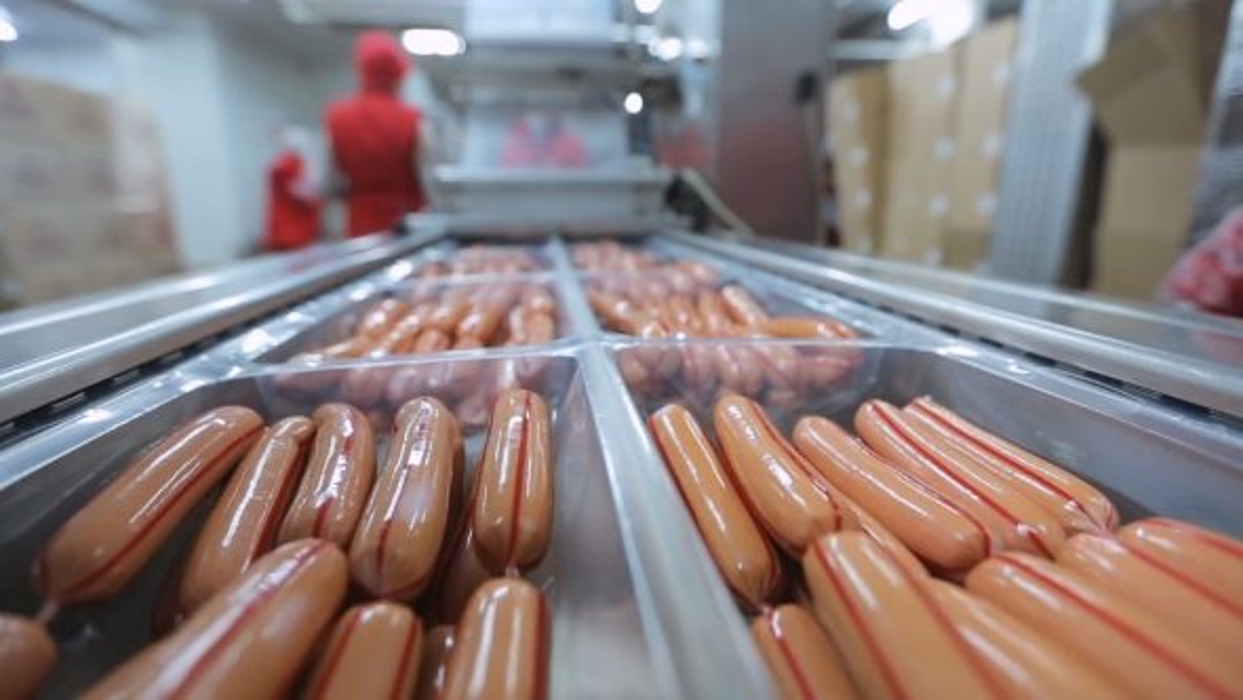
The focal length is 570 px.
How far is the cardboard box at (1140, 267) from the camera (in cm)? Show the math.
Edges: (1094, 255), (1178, 255)
True size ≈ 33.9 cm
Size in the image = 1178 - 1094 = 84 px
Distance from the camera = focal length · true size / size in the image = 570 · 33.9 / 84 = 230.0 cm
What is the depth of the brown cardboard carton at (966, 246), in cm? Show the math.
Edges: (943, 248), (987, 248)
True size ≈ 23.7 cm
Size in the image = 987 - 943 = 44 px
Distance from the camera = focal length · true size / size in the image = 570 · 23.7 / 44 = 307.0 cm
